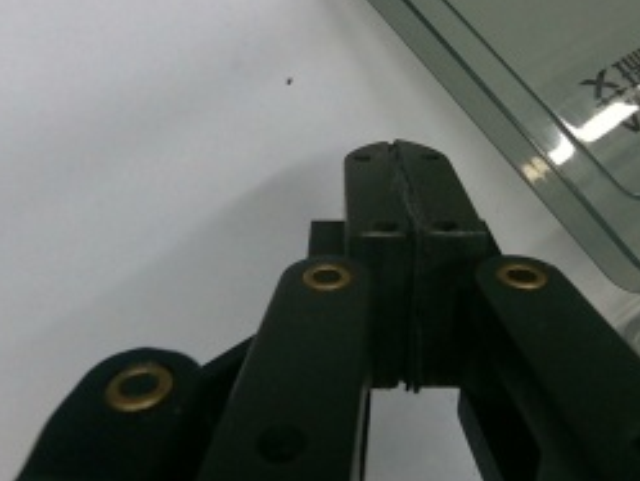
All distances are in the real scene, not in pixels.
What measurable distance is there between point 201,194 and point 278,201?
0.055 ft

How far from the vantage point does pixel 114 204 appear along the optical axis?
0.400 ft

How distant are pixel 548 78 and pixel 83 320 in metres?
0.116

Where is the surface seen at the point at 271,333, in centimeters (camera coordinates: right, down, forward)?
(-0.6, 1.1, 6.8)

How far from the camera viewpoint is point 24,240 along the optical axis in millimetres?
120

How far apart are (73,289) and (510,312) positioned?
0.292 ft

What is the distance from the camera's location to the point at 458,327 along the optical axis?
85mm

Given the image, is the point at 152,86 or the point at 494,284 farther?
the point at 152,86

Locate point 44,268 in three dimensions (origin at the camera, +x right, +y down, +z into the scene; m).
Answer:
(-0.057, 0.006, 0.119)

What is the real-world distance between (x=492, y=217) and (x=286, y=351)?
73mm

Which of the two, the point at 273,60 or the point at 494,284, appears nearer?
the point at 494,284

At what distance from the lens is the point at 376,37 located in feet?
0.428

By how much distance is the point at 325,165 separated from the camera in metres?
0.124

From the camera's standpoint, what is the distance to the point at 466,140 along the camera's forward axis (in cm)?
12.6

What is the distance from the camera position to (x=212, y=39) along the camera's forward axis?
0.426 feet

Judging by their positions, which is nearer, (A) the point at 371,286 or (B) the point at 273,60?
(A) the point at 371,286

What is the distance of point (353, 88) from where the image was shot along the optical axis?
0.128 m

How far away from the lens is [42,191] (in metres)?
0.123

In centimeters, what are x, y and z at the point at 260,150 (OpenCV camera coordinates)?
(-1.3, -2.0, 12.5)

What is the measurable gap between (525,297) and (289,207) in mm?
61
